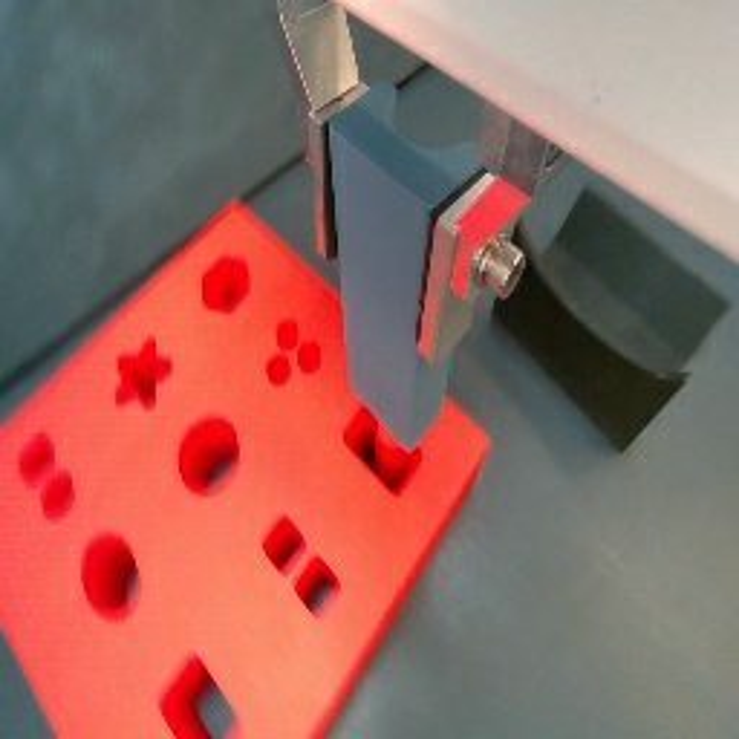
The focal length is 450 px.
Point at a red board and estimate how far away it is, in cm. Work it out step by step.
Position in the image: (200, 497)
Opposite edges: (56, 381), (359, 666)
Span in the image = √((359 − 56)² + (666 − 381)²) = 416 px
Physical span ≈ 22.8 cm
Distance = focal length × physical span ÷ span in the image = 450 × 22.8 ÷ 416 = 24.7 cm
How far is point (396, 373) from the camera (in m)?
0.159
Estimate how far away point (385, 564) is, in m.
0.236
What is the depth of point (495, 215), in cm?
10.3
